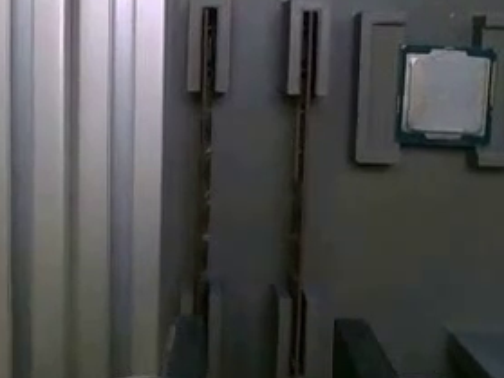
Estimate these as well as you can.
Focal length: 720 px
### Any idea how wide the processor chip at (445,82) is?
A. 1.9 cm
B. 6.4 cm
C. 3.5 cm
C. 3.5 cm

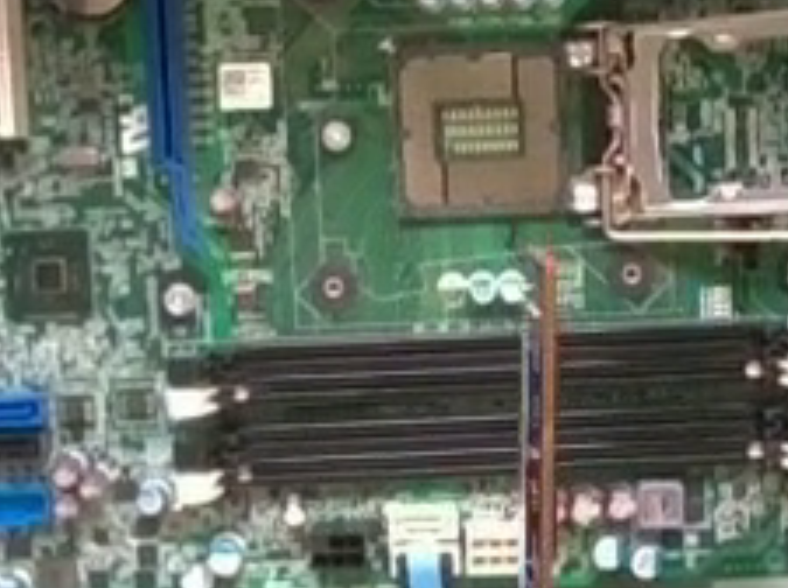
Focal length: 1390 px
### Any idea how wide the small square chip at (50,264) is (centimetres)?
2.2 cm.

